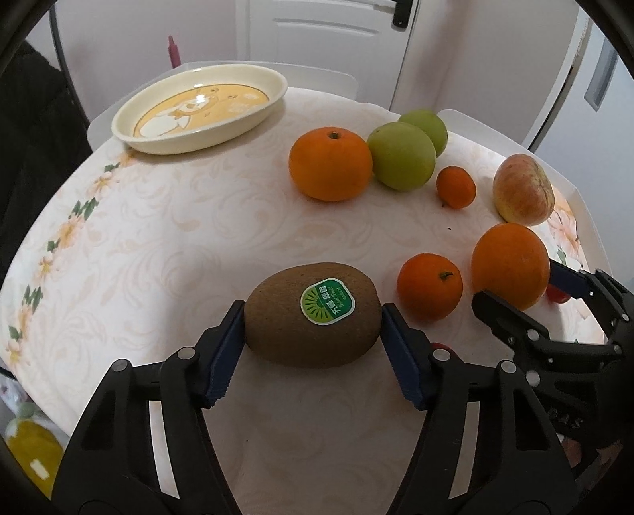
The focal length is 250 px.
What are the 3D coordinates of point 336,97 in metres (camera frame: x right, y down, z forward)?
(0.025, -0.194, 0.252)

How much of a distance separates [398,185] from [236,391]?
0.545 ft

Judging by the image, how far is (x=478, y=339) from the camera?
0.409 feet

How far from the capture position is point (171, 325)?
113 mm

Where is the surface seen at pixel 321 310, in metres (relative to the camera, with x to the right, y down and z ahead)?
(0.002, 0.019, 0.086)

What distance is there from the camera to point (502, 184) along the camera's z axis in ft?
0.542

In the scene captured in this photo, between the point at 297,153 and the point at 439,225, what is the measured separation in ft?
0.378

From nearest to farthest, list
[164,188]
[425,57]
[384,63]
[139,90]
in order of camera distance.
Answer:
[164,188]
[139,90]
[425,57]
[384,63]

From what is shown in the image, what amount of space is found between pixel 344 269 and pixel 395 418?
8.3 centimetres

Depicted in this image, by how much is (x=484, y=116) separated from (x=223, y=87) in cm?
76.4

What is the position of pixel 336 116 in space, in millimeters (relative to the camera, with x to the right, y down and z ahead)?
(22, -151, 232)

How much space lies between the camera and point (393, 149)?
0.150 m

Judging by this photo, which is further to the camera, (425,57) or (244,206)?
(425,57)

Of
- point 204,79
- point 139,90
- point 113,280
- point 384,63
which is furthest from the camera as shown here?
point 384,63

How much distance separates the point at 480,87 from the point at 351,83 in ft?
1.916

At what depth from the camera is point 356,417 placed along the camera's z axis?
0.330ft

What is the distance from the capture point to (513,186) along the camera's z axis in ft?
0.500

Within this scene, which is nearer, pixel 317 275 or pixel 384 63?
pixel 317 275

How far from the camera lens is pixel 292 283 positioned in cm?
9.4

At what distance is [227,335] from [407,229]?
0.133m

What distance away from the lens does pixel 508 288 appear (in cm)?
11.0

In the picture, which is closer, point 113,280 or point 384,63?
point 113,280

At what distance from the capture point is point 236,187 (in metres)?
0.166
